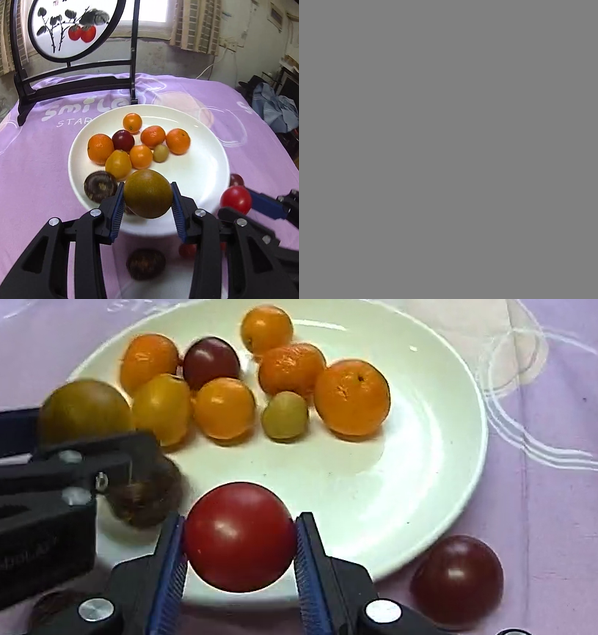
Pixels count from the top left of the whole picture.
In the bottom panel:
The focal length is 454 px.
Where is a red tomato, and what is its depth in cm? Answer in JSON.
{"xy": [239, 536], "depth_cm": 10.5}
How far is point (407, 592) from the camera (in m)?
0.190
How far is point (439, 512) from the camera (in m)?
0.185
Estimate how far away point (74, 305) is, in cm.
43.6
